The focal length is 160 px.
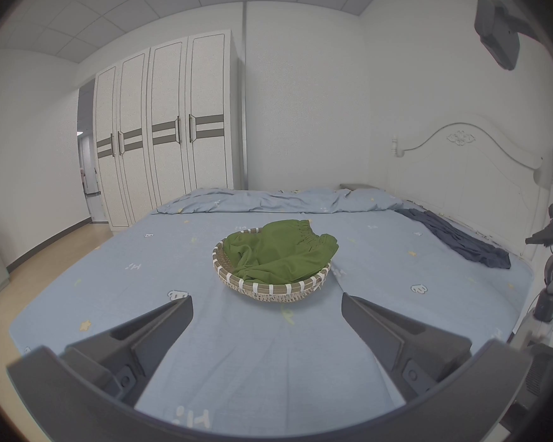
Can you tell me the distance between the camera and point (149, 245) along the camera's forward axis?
51.6cm

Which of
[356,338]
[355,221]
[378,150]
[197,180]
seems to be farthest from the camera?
[378,150]

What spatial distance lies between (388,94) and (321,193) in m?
1.451

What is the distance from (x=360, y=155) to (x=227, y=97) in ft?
5.372

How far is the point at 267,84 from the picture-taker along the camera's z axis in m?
1.482

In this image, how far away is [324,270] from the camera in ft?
1.035

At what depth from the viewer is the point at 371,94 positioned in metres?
1.534

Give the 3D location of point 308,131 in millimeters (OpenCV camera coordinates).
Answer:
(370, -1027, 1710)

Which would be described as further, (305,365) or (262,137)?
(262,137)

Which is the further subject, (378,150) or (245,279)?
(378,150)

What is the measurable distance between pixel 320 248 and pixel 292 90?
1.927 m

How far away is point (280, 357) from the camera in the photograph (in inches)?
8.39

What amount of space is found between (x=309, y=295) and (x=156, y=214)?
971mm

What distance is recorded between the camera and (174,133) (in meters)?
1.151

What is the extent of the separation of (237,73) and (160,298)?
2.085 m

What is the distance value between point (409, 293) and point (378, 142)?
74.56 inches

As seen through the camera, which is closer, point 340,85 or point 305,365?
point 305,365

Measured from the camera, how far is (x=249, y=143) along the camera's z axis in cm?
171.4

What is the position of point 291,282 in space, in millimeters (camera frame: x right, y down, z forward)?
(31, 122, 315)

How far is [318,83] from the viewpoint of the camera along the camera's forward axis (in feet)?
4.936

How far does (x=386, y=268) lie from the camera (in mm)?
421

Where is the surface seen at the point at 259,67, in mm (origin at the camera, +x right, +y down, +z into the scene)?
(-172, -1719, 1389)

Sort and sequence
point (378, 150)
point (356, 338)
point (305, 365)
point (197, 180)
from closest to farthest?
point (305, 365)
point (356, 338)
point (197, 180)
point (378, 150)
